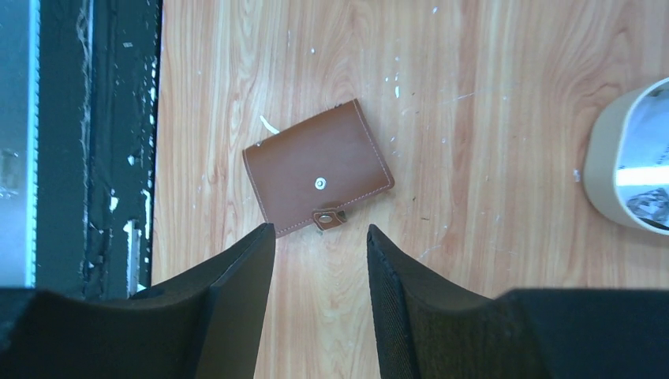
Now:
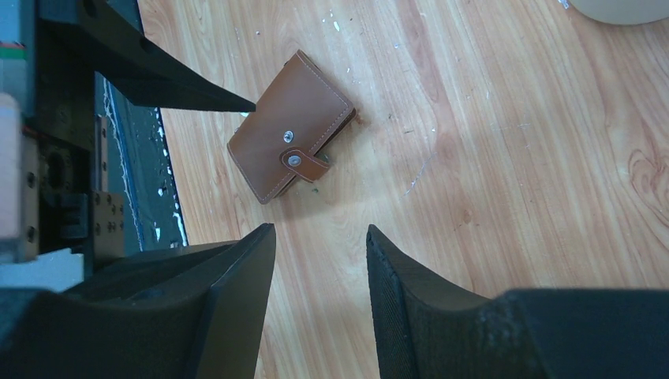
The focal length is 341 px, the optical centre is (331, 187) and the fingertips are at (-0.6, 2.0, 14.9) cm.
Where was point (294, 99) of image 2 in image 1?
[337, 146]
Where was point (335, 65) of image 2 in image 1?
[382, 128]
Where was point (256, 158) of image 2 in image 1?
[278, 187]
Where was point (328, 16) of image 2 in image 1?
[393, 77]
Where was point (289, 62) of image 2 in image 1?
[343, 106]
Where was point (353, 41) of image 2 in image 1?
[407, 115]
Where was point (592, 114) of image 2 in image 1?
[559, 266]
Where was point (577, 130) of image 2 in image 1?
[545, 272]
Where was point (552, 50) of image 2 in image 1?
[555, 208]
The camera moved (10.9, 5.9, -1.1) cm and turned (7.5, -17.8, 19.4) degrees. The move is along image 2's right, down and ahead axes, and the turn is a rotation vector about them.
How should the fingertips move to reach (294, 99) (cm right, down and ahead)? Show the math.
Same point in image 1: (337, 146)
Lens distortion: small
Without the rotation = (337, 146) rotated by (-7.5, 17.8, -19.4) degrees = (437, 171)
Shift in x = 437 - 294 = 143 px
Pixels from centre = 437 - 331 = 106 px
Depth = (focal length * move right - pixels from centre * move ahead) / shift = (341 * 10.9 - 106 * (-1.1)) / 143 = (3716.9 - (-116.6)) / 143 = 3833.5 / 143 = 26.8 cm
Right of the camera = (x - centre x) * depth / focal length = (294 - 331) * 26.8 / 341 = -2.9 cm
Down from the camera = (y - centre y) * depth / focal length = (99 - 187) * 26.8 / 341 = -6.9 cm
From the fingertips = (right, down, depth) - fingertips = (-2.9, -6.9, 26.8) - (-0.6, 2.0, 14.9) = (-2.3, -8.9, 11.9) cm
Would the fingertips close on that exact spot? no
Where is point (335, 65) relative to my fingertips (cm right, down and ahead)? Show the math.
Same point in image 1: (382, 128)
Lens distortion: small
Without the rotation = (382, 128) rotated by (-7.5, 17.8, -19.4) degrees = (478, 136)
Shift in x = 478 - 335 = 143 px
Pixels from centre = 478 - 331 = 147 px
Depth = (focal length * move right - pixels from centre * move ahead) / shift = (341 * 10.9 - 147 * (-1.1)) / 143 = (3716.9 - (-161.7)) / 143 = 3878.6 / 143 = 27.1 cm
Right of the camera = (x - centre x) * depth / focal length = (335 - 331) * 27.1 / 341 = 0.3 cm
Down from the camera = (y - centre y) * depth / focal length = (65 - 187) * 27.1 / 341 = -9.7 cm
From the fingertips = (right, down, depth) - fingertips = (0.3, -9.7, 27.1) - (-0.6, 2.0, 14.9) = (0.9, -11.7, 12.2) cm
Would the fingertips close on that exact spot? no
